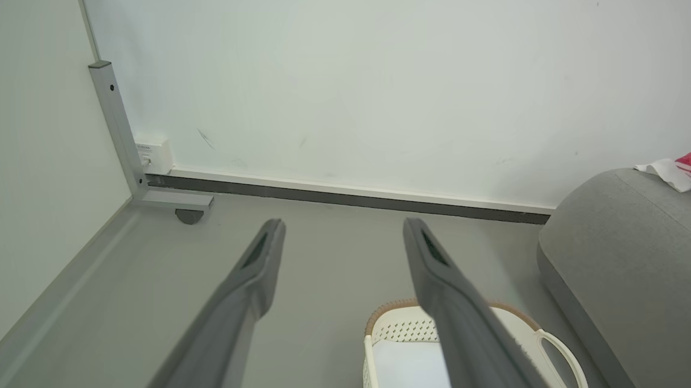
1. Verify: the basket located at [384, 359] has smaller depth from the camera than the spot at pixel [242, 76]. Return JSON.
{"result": true}
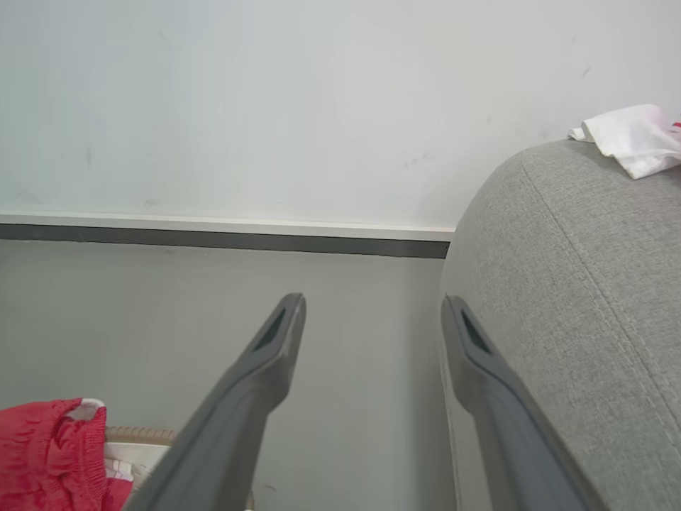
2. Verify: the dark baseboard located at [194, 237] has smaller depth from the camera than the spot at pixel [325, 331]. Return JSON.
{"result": false}
